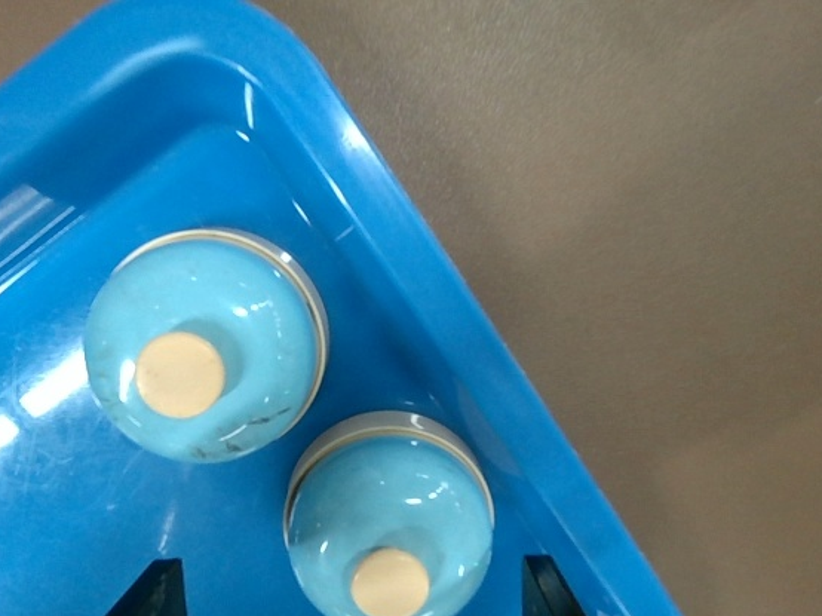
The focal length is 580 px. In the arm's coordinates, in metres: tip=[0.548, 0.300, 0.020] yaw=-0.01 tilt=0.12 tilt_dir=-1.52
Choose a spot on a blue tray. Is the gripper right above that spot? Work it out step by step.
Blue tray: pixel (174, 115)
Where the gripper would land: (353, 567)
Error right in the picture ≈ -0.039 m
Error up in the picture ≈ 0.123 m
Picture right, in the arm's axes = (cos(yaw), sin(yaw)) = (cos(-0.01), sin(-0.01)) = (1.000, -0.010)
Picture up, in the arm's axes = (-sin(yaw), cos(yaw)) = (0.010, 1.000)
Move = error right × picture right + error up × picture up = -0.039 × (1.000, -0.010) + 0.123 × (0.010, 1.000) = (-0.038, 0.123) m
Goal = tip + move = (0.548, 0.300) + (-0.038, 0.123) = (0.510, 0.423) m
Distance to move = √((-0.038)² + 0.123²) = 0.129 m
Lined up (within 0.02 m)? 0.129 ≥ 0.02, so no
